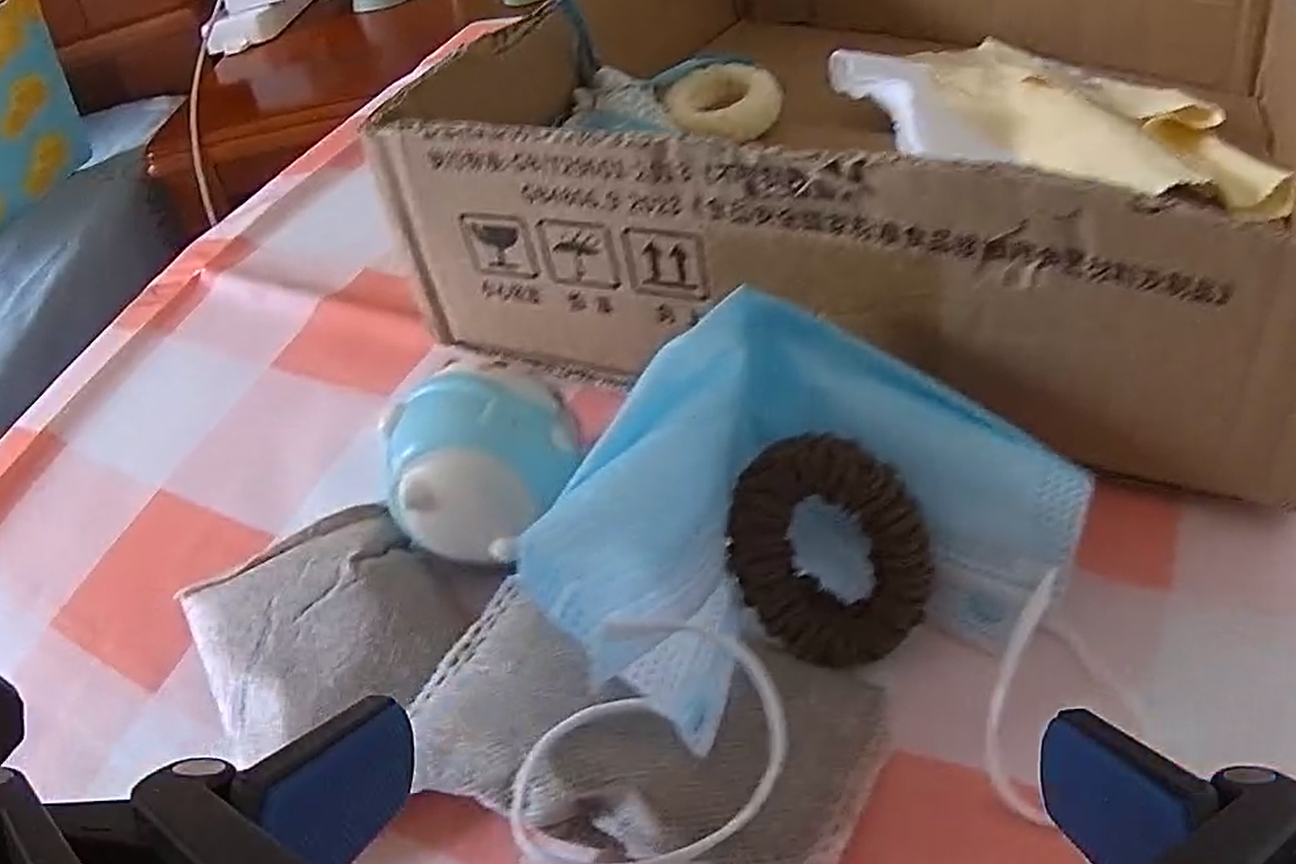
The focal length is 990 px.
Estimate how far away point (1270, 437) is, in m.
0.199
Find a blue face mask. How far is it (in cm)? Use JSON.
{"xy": [677, 460], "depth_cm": 16.9}
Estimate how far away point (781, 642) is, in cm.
20.0
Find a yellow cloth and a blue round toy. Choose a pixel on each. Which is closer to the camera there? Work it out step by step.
Yellow cloth: at (1094, 124), depth ≈ 28.8 cm
Blue round toy: at (469, 466), depth ≈ 20.3 cm
Depths: 20.3 < 28.8
Closer to the camera: blue round toy
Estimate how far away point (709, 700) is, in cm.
17.4
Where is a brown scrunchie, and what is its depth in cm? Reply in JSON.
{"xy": [831, 551], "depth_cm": 20.1}
